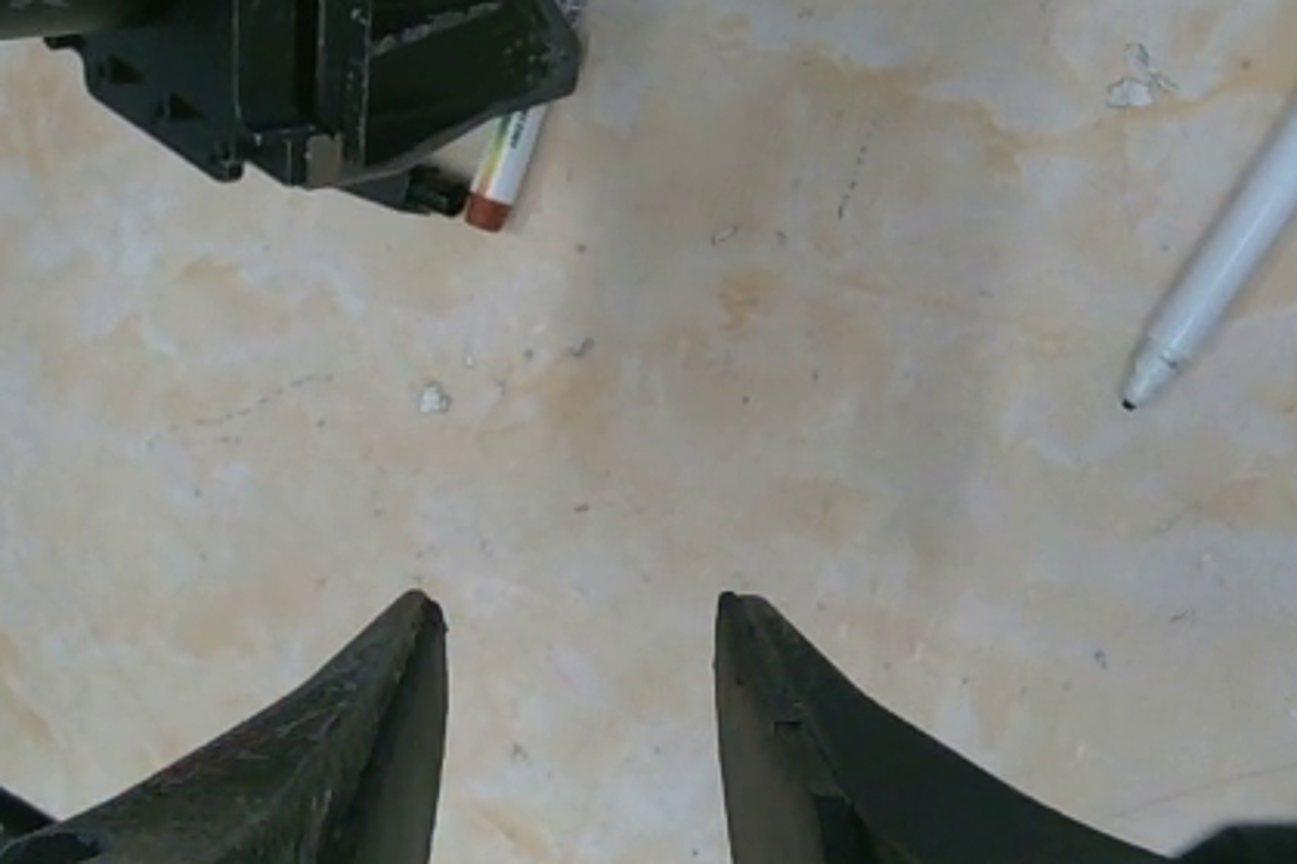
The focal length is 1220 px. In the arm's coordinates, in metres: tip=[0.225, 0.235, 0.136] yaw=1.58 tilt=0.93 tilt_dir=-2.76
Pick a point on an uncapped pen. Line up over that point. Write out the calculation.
Uncapped pen: pixel (1264, 190)
Spot straight below the gripper: (844, 524)
Gap right in the image ≈ 0.079 m
Gap up in the image ≈ 0.064 m
Image right, in the arm's axes = (cos(yaw), sin(yaw)) = (cos(1.58), sin(1.58)) = (-0.009, 1.000)
Image up, in the arm's axes = (-sin(yaw), cos(yaw)) = (-1.000, -0.009)
Move = gap right × image right + gap up × image up = 0.079 × (-0.009, 1.000) + 0.064 × (-1.000, -0.009) = (-0.065, 0.078) m
New position = tip + move = (0.225, 0.235) + (-0.065, 0.078) = (0.160, 0.313) m
Distance to move = √((-0.065)² + 0.078²) = 0.102 m
Lined up already (within 0.02 m)? 0.102 ≥ 0.02, so no
